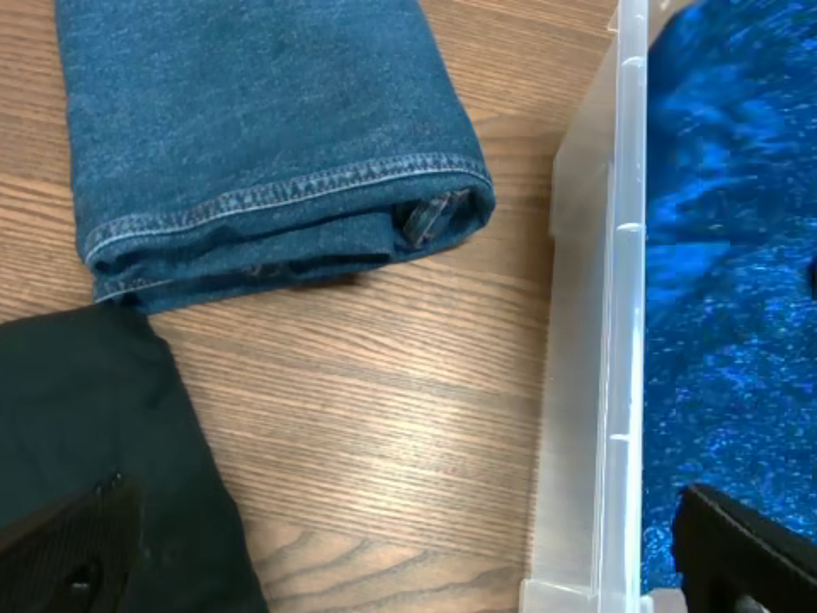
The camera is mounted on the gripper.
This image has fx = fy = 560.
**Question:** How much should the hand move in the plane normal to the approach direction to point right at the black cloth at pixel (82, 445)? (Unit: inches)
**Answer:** left by 5.8 / down by 3.8

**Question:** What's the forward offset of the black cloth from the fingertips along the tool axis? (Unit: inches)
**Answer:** 5.0

